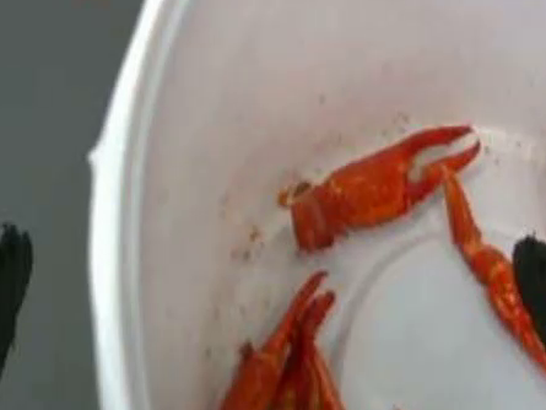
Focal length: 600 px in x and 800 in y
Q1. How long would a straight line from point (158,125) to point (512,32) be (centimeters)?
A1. 14.5 centimetres

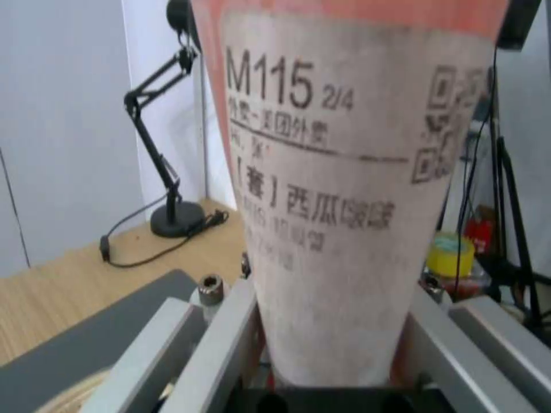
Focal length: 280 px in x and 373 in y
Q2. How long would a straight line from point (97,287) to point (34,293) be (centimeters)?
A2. 11.4 centimetres

